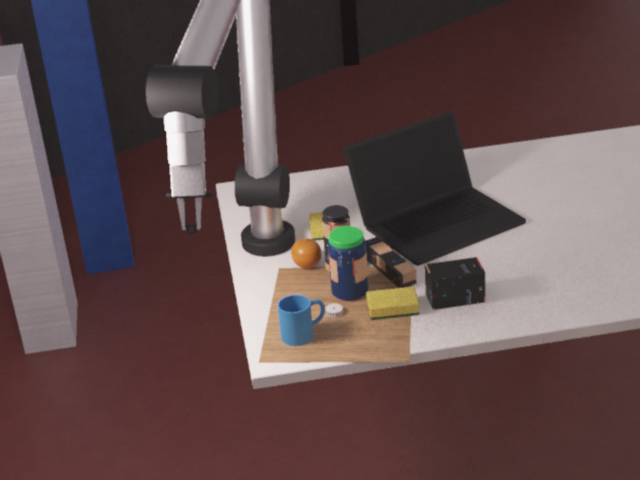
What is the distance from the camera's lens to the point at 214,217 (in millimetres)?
4592

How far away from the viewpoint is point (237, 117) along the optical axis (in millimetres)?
5413

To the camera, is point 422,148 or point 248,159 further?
point 422,148

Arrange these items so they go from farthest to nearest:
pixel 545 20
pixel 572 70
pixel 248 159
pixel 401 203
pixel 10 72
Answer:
pixel 545 20 > pixel 572 70 > pixel 10 72 > pixel 401 203 > pixel 248 159

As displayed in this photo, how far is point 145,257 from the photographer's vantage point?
436.1cm

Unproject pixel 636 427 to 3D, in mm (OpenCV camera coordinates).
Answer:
(910, 539, 3330)

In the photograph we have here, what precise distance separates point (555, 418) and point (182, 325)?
4.287 feet

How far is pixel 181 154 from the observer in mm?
2176

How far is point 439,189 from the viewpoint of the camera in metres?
2.91

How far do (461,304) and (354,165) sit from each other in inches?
19.10

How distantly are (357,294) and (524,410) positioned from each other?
1099mm

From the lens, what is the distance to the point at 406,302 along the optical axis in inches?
97.62

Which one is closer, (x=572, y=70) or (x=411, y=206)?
(x=411, y=206)

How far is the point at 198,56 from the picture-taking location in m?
2.19

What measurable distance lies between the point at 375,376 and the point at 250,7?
1.48 metres

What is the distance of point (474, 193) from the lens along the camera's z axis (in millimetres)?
2918

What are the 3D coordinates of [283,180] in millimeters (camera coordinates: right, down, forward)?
(-85, -138, 2694)
